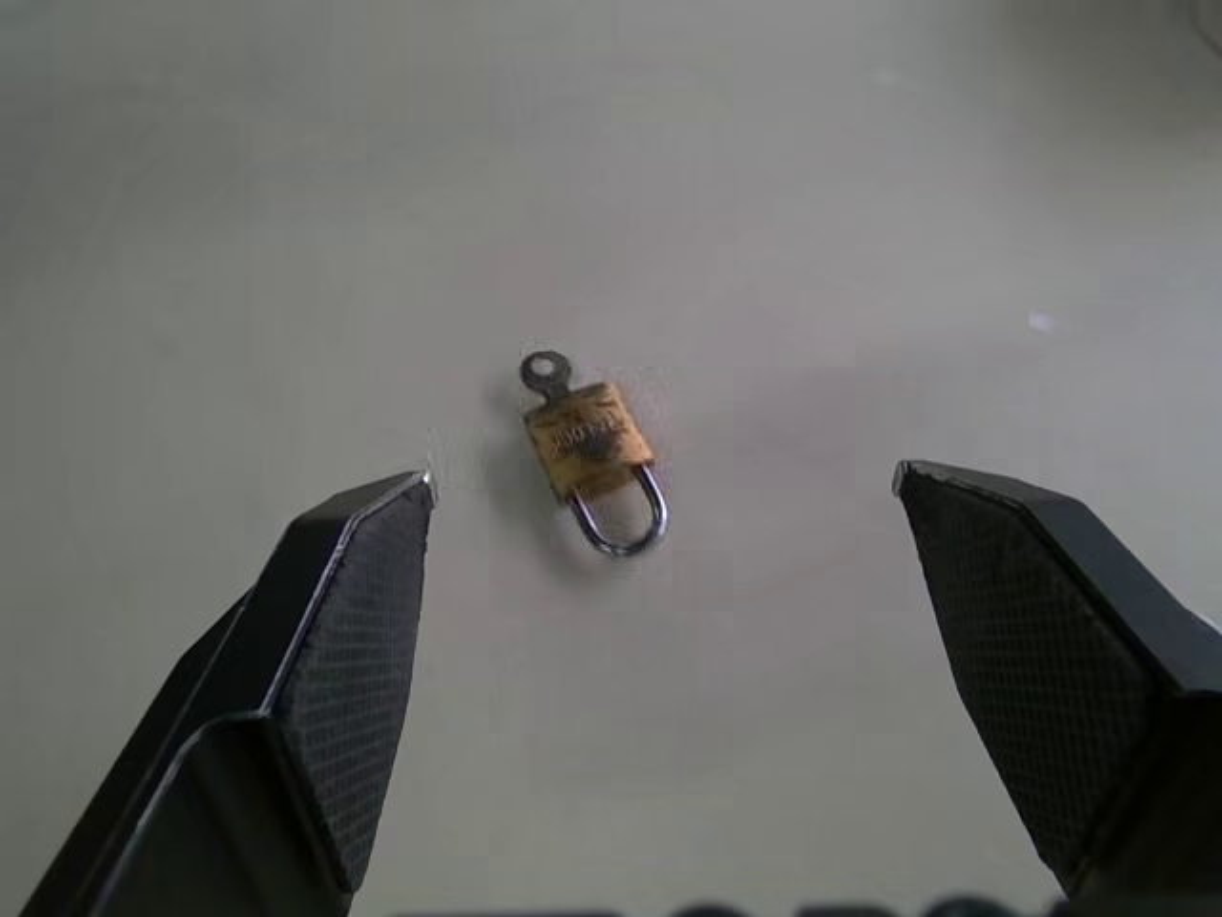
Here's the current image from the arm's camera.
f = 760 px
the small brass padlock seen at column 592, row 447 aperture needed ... 2.3 cm
